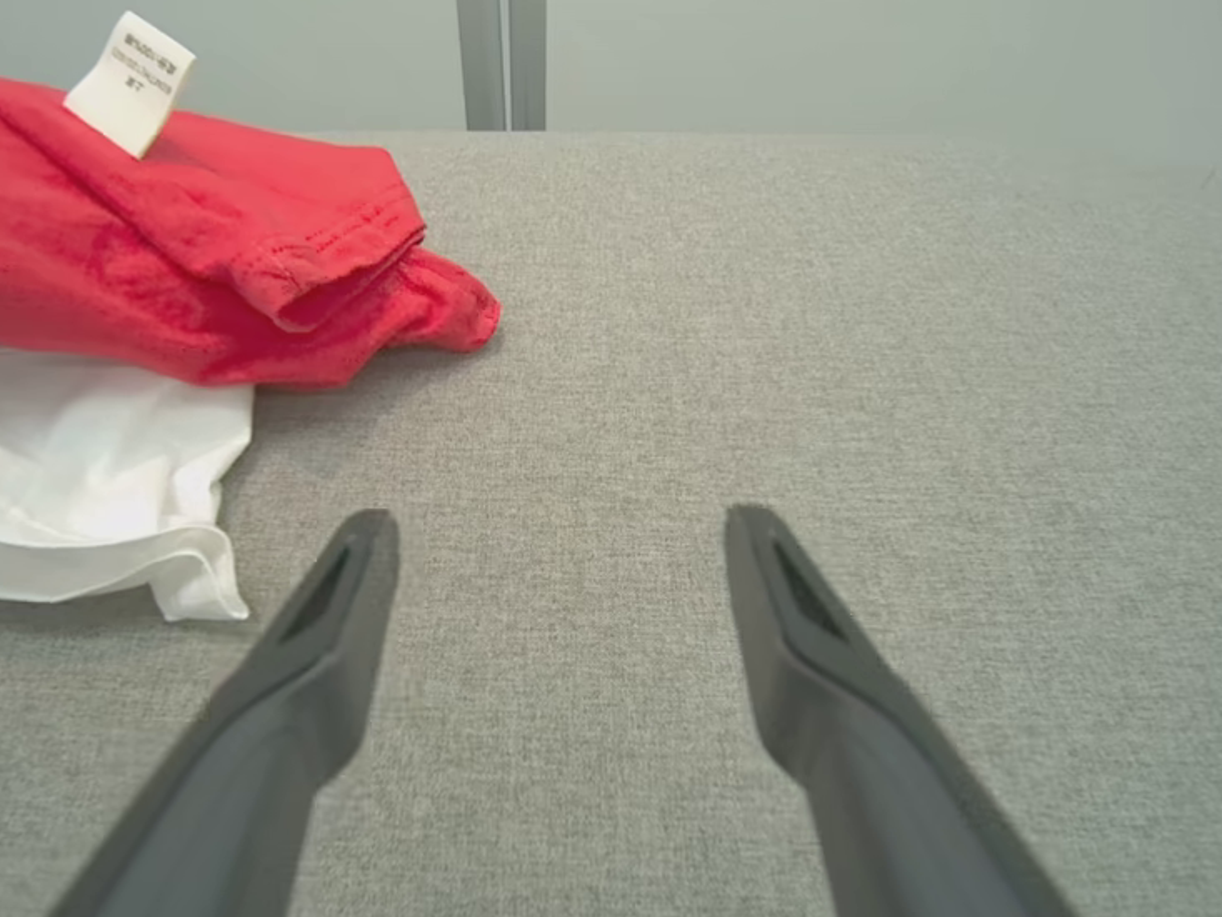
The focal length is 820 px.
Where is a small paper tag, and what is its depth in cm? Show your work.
Location: (125, 95)
Opposite edges: (100, 132), (167, 35)
Size in the image = √((167 - 100)² + (132 - 35)²) = 118 px
Real size ≈ 3.2 cm
Distance from the camera = focal length × real size / size in the image = 820 × 3.2 / 118 = 22.2 cm
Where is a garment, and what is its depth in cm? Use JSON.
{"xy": [37, 462], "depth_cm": 21.1}
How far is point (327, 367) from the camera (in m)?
0.25
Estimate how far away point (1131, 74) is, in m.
0.68
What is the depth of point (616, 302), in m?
0.32
